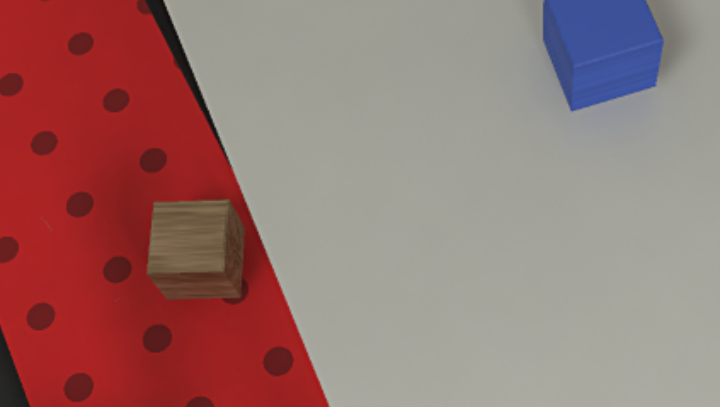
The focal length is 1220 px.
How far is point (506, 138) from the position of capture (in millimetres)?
343

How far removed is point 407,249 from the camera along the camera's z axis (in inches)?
13.10

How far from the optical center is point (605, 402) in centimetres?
30.8

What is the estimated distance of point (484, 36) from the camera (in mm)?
358

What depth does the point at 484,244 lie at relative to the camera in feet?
1.084

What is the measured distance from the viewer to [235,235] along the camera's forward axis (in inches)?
21.89

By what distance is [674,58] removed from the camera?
346 millimetres

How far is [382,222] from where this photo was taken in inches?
13.27
